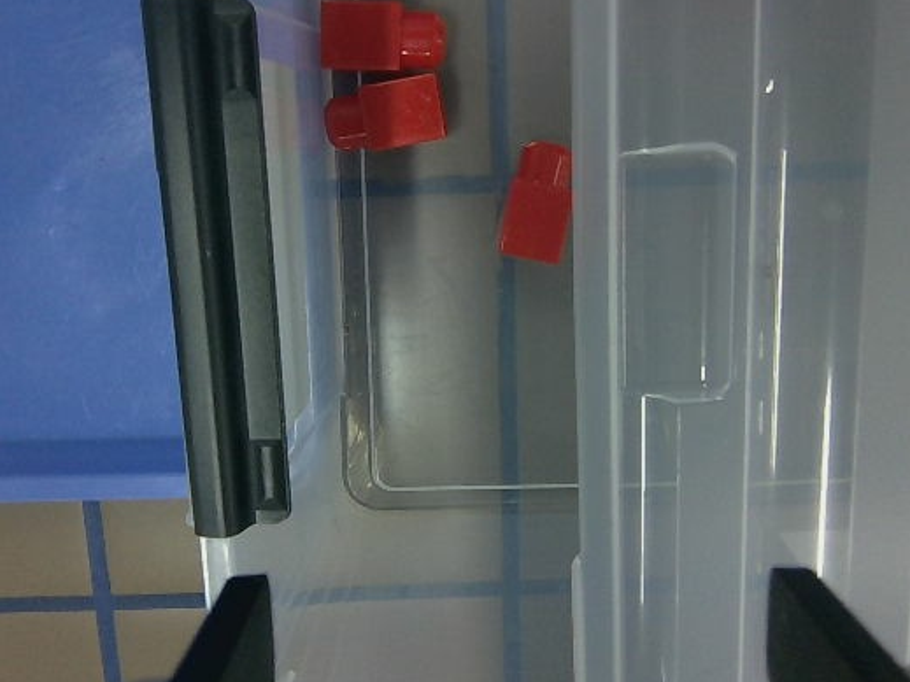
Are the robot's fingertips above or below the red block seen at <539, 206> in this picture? below
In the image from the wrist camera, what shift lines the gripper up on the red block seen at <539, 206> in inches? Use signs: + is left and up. (-1.1, 3.0)
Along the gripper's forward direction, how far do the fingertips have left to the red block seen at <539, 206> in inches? 9.4
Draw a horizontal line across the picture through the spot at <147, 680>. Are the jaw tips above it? yes
